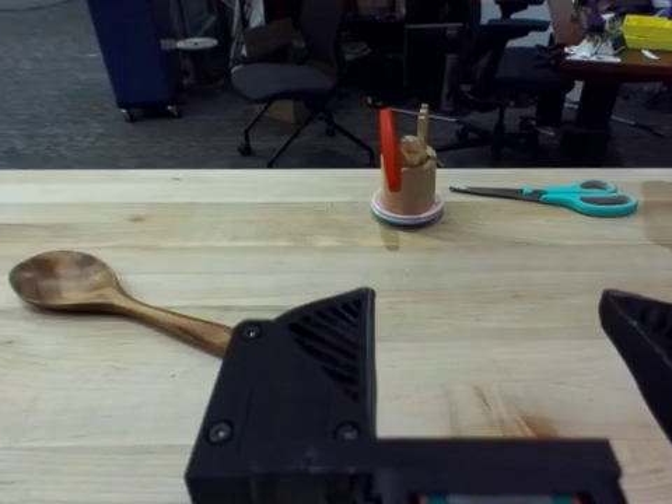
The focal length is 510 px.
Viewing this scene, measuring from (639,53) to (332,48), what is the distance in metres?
1.352

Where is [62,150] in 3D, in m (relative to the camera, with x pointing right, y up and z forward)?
(-1.531, 0.570, 3.007)

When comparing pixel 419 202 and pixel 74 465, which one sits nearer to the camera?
pixel 74 465

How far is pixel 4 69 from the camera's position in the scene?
427.6 cm

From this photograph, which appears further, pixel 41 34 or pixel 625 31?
pixel 41 34

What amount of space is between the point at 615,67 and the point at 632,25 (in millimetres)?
224

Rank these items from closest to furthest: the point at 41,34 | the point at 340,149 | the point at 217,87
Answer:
the point at 340,149
the point at 217,87
the point at 41,34

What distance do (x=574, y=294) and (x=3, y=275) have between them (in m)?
0.530

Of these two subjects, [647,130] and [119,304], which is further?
[647,130]

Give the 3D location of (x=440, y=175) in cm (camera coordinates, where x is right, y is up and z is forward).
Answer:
(13.3, 9.7, 64.0)

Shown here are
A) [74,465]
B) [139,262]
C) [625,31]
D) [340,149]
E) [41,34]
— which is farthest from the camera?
[41,34]

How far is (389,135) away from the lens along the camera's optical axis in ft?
1.496

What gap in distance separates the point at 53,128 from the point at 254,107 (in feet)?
4.007

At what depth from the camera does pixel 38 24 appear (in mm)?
5453

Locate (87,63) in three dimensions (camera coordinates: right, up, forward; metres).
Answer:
(-2.022, 1.540, 4.367)

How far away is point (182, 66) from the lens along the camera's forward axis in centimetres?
400.4

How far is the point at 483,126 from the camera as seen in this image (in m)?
3.107

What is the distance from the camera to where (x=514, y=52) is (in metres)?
2.303

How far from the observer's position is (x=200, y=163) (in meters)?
2.861

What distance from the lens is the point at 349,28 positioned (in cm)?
390.4

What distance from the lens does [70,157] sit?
292.1cm

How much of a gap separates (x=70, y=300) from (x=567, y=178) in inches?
22.01

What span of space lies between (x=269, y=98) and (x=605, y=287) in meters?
2.186
